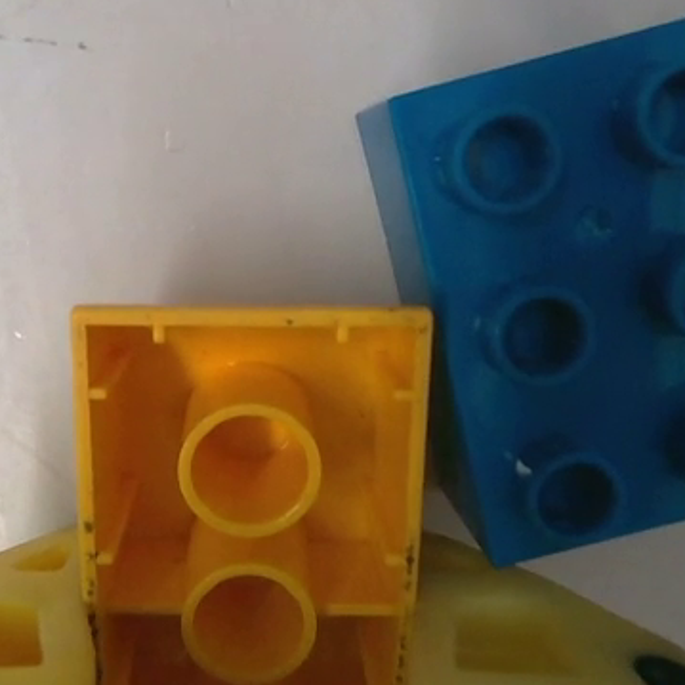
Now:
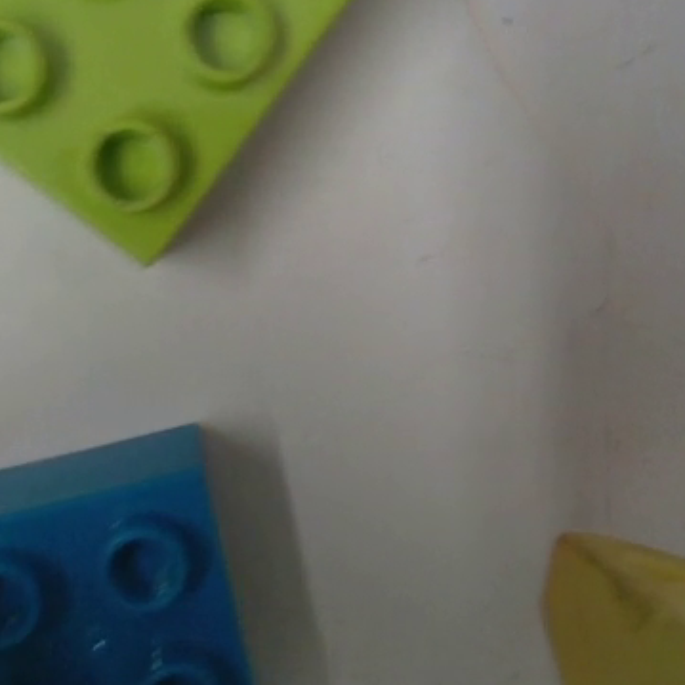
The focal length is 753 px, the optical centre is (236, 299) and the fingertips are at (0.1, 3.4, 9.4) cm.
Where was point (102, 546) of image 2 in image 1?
[643, 79]
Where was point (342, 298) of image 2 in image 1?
out of view
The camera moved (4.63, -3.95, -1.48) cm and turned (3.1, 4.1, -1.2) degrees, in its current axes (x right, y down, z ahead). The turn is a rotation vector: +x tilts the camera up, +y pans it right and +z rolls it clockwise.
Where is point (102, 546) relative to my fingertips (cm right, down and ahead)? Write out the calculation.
Match in image 1: (643, 79)
Lens distortion: small
With the camera's turn undone = (643, 79) rotated by (-3.1, -4.1, 1.2) degrees = (575, 137)
Parallax in x = 575 - 102 = 473 px
Pixels from centre = 575 - 236 = 339 px
Depth = (focal length * move right - pixels from centre * move ahead) / parallax = (753 * 4.63 - 339 * (-1.48)) / 473 = (3486.39 - (-501.72)) / 473 = 3988.11 / 473 = 8.4 cm
Right of the camera = (x - centre x) * depth / focal length = (102 - 236) * 8.4 / 753 = -1.5 cm
Down from the camera = (y - centre y) * depth / focal length = (546 - 299) * 8.4 / 753 = 2.8 cm
Offset = (right, down, depth) - fingertips = (-1.5, 2.8, 8.4) - (0.1, 3.4, 9.4) = (-1.6, -0.6, -1.0) cm
Would the fingertips close on that exact spot? yes
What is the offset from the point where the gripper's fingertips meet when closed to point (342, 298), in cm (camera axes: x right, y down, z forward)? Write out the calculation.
Match in image 1: out of view, so can't triangulate
Depth ≈ 10.0 cm
Right of the camera = (x - centre x) * depth / focal length = (342 - 236) * 10.0 / 753 = 1.4 cm
Down from the camera = (y - centre y) * depth / focal length = (298 - 299) * 10.0 / 753 = 0.0 cm
Offset = (right, down, depth) - fingertips = (1.4, 0.0, 10.0) - (0.1, 3.4, 9.4) = (1.3, -3.4, 0.6) cm
Would the fingertips close on that exact spot? no
